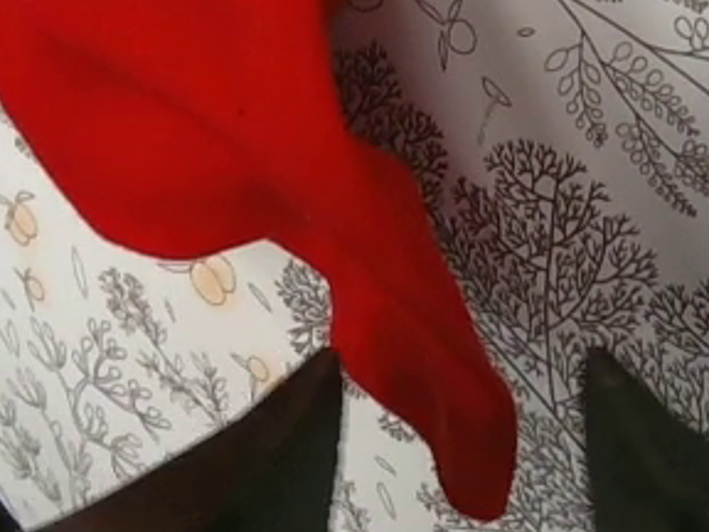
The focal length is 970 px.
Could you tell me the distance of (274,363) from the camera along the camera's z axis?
8.73 inches

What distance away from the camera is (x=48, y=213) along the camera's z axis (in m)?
0.25

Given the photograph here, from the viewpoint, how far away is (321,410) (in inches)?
4.76

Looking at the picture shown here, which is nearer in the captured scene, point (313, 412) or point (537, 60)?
point (313, 412)

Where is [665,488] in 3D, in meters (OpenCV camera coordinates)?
(0.029, 0.021, 0.088)

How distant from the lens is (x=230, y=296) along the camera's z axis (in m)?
0.22

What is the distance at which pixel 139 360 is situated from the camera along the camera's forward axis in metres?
0.26

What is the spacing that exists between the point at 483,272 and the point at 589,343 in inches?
0.91

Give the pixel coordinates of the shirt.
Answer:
[419,355]

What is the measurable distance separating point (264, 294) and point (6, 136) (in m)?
0.09

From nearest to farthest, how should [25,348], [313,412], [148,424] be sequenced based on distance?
[313,412] → [148,424] → [25,348]

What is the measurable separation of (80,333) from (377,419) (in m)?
0.10

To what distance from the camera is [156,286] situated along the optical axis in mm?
237

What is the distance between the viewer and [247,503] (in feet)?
0.29

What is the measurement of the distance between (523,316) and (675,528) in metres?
0.10

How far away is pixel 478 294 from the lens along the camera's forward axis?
178 millimetres

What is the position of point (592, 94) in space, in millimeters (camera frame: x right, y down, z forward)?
(37, -27, 148)
